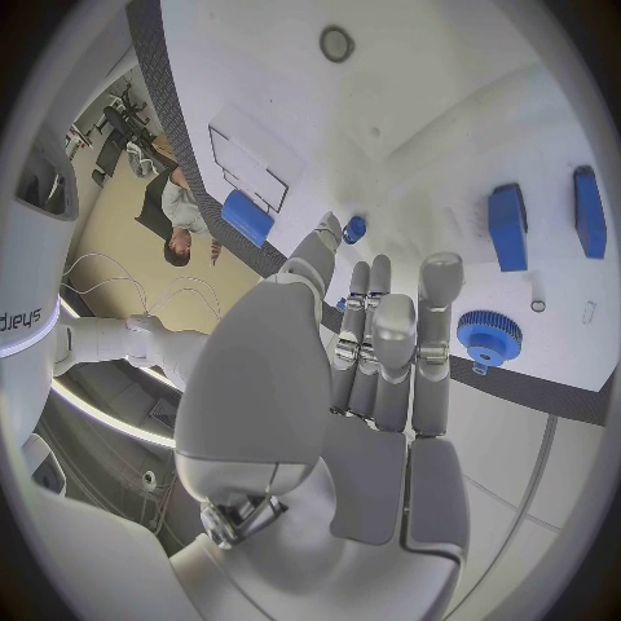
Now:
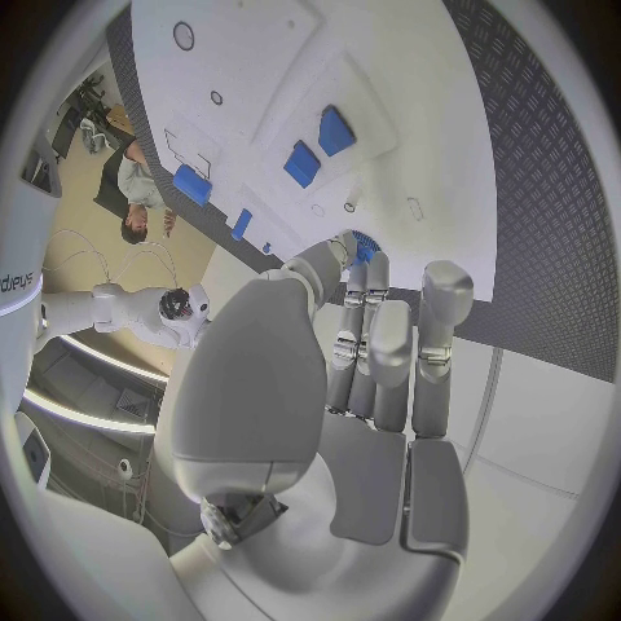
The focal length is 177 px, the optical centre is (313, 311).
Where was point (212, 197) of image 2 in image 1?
[274, 237]
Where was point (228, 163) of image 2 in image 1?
[311, 191]
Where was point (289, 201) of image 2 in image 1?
[410, 261]
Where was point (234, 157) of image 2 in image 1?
[328, 181]
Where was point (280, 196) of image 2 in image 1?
[396, 251]
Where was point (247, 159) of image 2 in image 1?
[355, 188]
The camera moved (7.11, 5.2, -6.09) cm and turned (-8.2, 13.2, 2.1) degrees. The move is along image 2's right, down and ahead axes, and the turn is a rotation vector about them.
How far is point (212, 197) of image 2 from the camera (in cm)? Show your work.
Match in image 1: (274, 237)
Lens distortion: too large to triangulate
Depth by eye: about 26.7 cm
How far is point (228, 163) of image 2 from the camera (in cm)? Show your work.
Match in image 1: (311, 191)
Lens distortion: too large to triangulate
Depth by eye: about 17.0 cm
